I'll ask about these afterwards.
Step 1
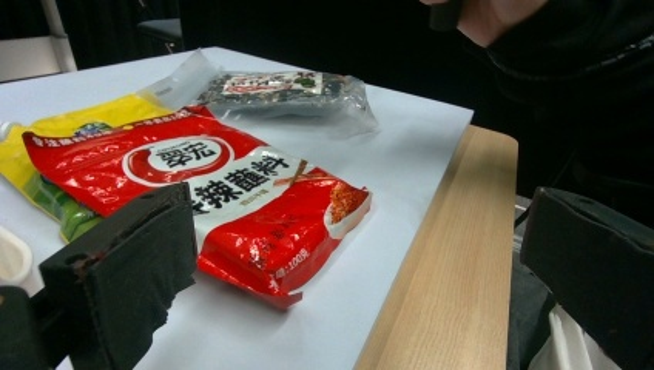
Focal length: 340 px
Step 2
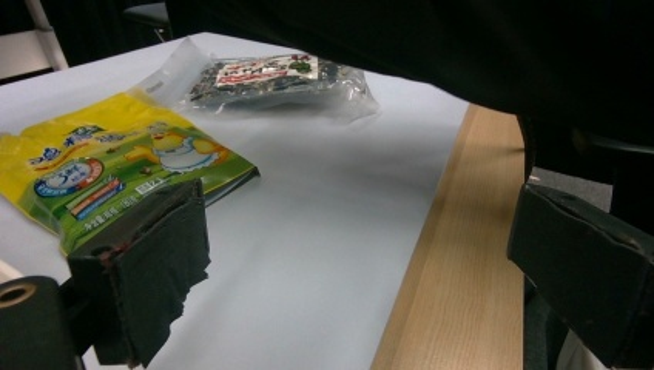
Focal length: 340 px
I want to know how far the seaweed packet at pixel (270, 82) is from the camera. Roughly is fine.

About 36 centimeters

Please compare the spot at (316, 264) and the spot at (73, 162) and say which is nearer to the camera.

The spot at (316, 264)

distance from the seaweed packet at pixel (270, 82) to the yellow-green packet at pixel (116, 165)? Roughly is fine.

About 18 centimeters

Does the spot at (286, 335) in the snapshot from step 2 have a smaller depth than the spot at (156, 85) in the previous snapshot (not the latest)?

Yes

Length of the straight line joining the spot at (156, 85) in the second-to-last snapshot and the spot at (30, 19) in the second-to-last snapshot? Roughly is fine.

About 157 centimeters

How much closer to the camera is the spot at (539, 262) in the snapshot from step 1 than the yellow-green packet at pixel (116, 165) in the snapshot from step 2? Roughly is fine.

15 centimeters

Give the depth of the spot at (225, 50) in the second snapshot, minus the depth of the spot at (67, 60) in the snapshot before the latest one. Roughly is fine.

-93 centimeters

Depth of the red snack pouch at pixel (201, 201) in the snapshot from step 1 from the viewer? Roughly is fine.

About 22 centimeters

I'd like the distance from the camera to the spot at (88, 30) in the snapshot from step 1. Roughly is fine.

About 185 centimeters

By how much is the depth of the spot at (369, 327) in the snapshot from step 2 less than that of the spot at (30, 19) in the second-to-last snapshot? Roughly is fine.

121 centimeters

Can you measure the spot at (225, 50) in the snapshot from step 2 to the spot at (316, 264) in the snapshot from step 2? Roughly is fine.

About 46 centimeters

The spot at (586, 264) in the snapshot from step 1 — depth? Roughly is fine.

About 7 centimeters

